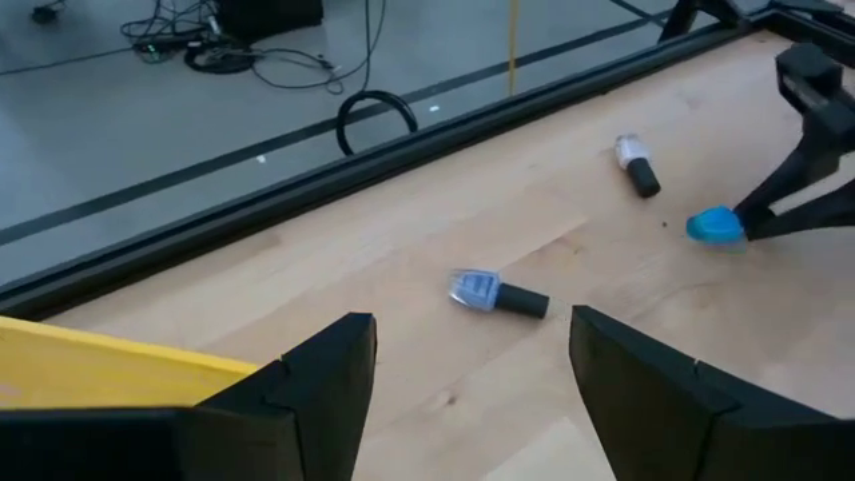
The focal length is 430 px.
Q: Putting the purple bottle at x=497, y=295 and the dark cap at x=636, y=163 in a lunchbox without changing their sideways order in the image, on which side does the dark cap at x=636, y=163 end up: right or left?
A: Right
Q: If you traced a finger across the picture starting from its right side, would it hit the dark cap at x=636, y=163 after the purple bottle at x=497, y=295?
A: No
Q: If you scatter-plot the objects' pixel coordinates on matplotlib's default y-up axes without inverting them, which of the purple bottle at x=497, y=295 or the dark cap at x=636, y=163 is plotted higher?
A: The purple bottle
